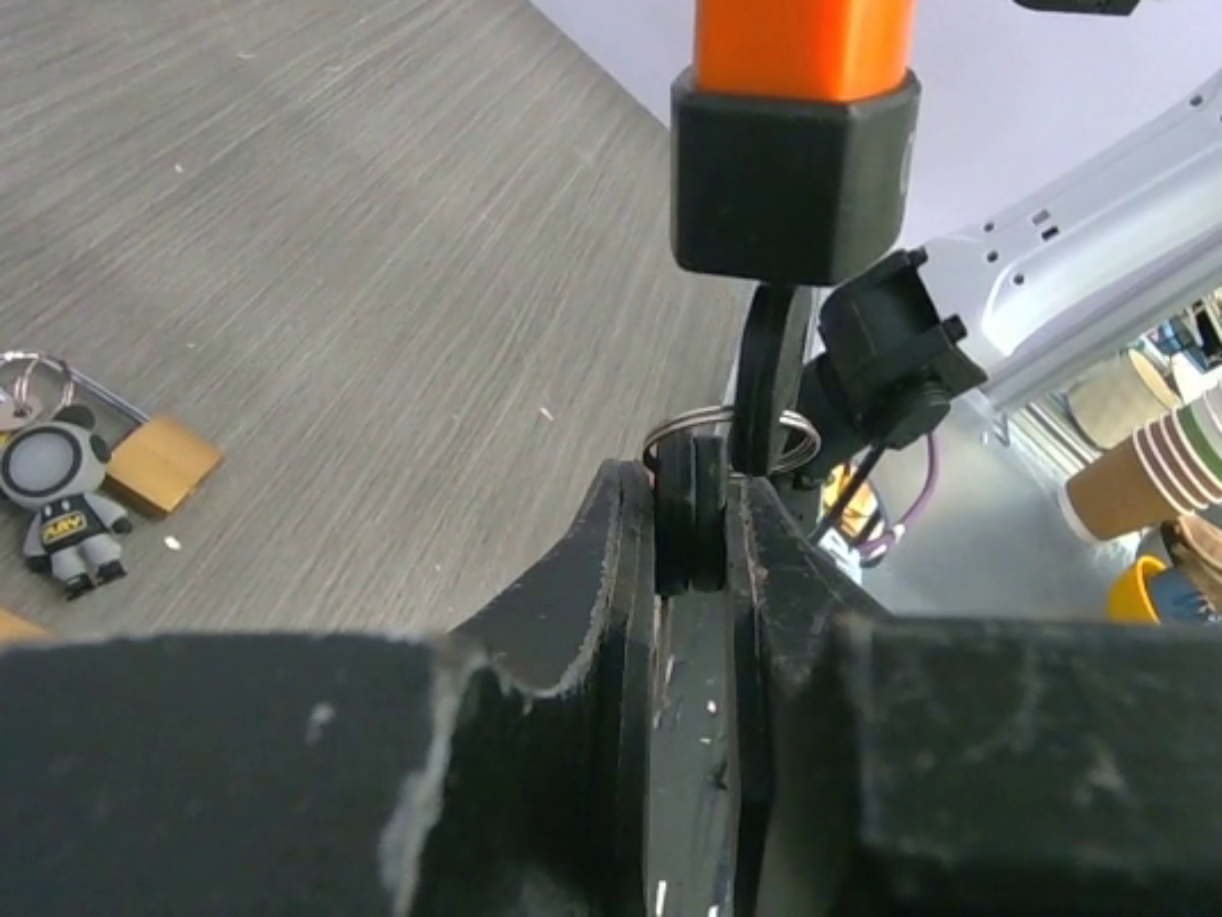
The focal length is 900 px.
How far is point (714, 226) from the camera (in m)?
0.08
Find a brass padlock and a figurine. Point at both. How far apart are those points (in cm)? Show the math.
Brass padlock: pixel (163, 459), depth: about 29.4 cm
Figurine: pixel (55, 459), depth: about 26.5 cm
Difference across the image: about 1.5 cm
Depth difference = 29.4 - 26.5 = 2.9 cm
Distance = sqrt(difference across the image^2 + depth difference^2) = sqrt(1.5^2 + 2.9^2) = 3.3 cm
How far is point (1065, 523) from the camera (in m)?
0.83
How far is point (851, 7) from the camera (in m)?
0.07
